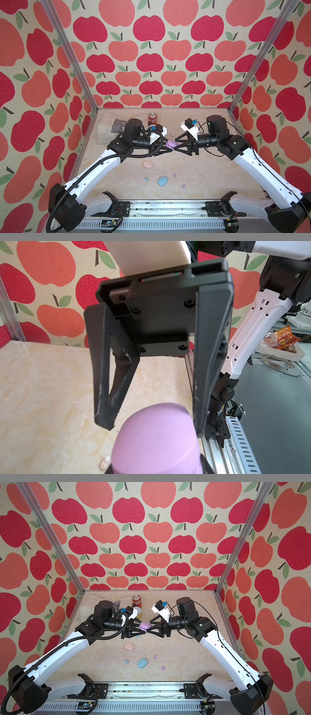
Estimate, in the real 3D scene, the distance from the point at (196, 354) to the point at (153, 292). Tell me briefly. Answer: About 4.9 cm apart.
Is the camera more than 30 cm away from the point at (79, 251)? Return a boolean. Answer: True
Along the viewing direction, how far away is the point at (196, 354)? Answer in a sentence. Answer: It's roughly 9.7 cm from the lens.
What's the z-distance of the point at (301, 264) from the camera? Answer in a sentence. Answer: It's 29.5 cm away.
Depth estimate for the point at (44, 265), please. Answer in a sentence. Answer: Its depth is about 60.4 cm.
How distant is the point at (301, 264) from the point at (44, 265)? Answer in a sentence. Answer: My estimate is 72.6 cm.
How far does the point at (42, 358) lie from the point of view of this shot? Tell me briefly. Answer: Maybe 62.2 cm.
